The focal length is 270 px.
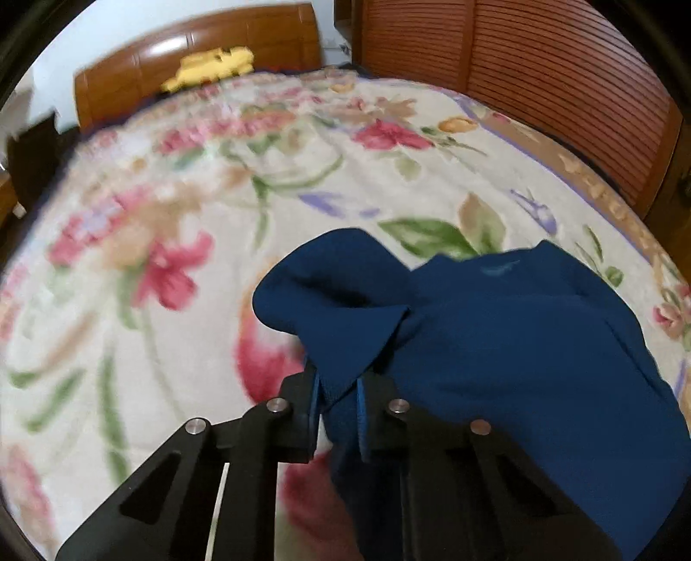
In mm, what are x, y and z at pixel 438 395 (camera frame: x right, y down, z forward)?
(52, 55, 125)

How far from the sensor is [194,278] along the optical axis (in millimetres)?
210

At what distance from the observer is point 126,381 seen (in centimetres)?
14.9

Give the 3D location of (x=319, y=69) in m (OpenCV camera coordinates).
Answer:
(-0.101, -1.176, 1.061)

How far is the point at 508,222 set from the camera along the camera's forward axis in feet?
0.81

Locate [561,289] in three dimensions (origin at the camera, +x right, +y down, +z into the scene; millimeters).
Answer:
(196, 0, 173)

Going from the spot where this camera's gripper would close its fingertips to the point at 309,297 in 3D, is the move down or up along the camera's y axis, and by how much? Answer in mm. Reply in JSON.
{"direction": "up", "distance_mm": 30}

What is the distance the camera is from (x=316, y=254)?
0.16 m

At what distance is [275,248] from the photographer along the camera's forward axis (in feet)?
0.75

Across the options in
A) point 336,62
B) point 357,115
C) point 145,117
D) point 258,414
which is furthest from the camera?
point 336,62

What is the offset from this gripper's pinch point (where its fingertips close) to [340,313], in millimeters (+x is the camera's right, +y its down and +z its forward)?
(1, -22, 15)

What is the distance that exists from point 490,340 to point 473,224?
15.4 centimetres

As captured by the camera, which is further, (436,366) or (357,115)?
(357,115)

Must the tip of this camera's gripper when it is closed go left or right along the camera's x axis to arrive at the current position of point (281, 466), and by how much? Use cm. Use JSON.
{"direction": "left", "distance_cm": 3.3}

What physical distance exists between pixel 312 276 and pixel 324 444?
0.10 meters

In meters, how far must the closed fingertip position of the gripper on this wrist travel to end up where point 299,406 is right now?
0.05

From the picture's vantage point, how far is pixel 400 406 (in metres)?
0.08

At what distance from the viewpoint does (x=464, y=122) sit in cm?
40.8

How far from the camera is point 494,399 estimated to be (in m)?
0.12

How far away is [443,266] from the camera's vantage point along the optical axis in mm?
198

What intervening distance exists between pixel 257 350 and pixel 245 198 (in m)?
0.19

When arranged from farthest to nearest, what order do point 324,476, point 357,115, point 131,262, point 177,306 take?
1. point 357,115
2. point 131,262
3. point 177,306
4. point 324,476

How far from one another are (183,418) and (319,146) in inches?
14.96

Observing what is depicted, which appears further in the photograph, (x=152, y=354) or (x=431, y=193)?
(x=431, y=193)

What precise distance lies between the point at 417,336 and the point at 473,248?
5.25 inches

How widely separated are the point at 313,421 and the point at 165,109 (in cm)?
123.6

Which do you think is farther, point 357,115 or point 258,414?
point 357,115
